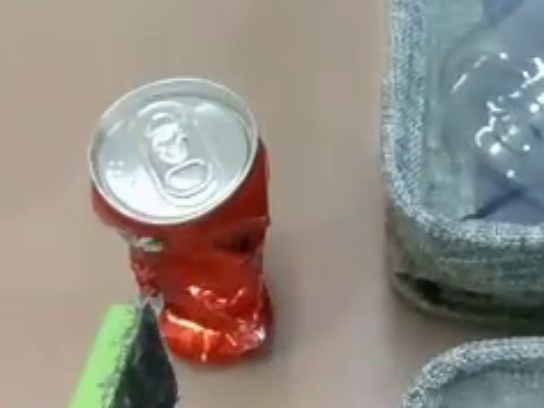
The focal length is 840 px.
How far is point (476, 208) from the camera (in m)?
0.33
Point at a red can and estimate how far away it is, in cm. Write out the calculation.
Position in the image: (178, 160)
Edges: (108, 222), (269, 218)
Size in pixels = sqrt((269 - 108)^2 + (222 - 218)^2) = 161 px
Physical size: about 4.9 cm
Depth = focal length * physical size / size in pixels = 840 * 4.9 / 161 = 25.6 cm
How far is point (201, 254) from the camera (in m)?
0.26
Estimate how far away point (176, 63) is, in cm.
41.6
